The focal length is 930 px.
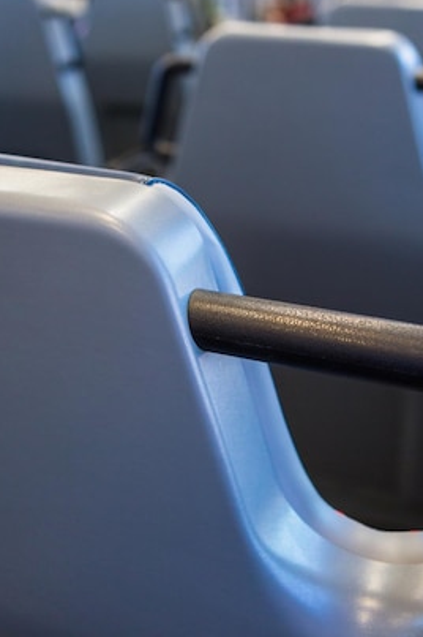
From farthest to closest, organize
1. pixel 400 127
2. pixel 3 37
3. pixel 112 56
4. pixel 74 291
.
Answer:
pixel 112 56 > pixel 3 37 > pixel 400 127 > pixel 74 291

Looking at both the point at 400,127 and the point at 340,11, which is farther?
the point at 340,11

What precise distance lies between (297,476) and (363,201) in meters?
0.73

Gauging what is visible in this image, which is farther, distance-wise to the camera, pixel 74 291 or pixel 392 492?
pixel 392 492

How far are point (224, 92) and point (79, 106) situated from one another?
143 cm

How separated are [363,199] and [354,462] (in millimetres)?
450

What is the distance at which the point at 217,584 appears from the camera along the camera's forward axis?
0.68 meters

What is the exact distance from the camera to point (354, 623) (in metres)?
0.68

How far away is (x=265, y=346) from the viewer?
23.9 inches

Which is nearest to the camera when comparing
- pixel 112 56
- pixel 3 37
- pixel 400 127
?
pixel 400 127

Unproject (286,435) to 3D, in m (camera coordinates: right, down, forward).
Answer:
(0.06, 0.09, 0.77)

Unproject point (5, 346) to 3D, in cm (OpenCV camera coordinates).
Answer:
(-14, 2, 63)

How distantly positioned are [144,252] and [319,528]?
0.31 metres

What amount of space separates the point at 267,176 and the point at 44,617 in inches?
34.0

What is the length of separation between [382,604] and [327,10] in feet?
8.01

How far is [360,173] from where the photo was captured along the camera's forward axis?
4.58ft

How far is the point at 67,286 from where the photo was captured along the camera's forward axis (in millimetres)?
597

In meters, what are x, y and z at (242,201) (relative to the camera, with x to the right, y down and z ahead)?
(0.05, -0.18, 1.47)

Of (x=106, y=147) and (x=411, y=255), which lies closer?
(x=411, y=255)

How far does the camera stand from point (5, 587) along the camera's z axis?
725 mm

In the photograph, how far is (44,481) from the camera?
0.67m

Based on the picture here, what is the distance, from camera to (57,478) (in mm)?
664

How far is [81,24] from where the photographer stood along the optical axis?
13.0 feet
